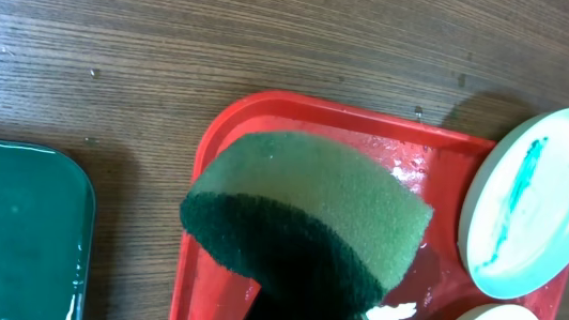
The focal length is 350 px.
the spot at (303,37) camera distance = 22.1cm
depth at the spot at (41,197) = 18.3cm
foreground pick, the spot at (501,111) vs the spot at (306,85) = The spot at (306,85)
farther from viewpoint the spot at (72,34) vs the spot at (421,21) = The spot at (421,21)
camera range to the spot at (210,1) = 19.8cm
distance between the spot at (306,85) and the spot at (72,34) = 13.0cm
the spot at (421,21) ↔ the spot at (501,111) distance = 11.8cm
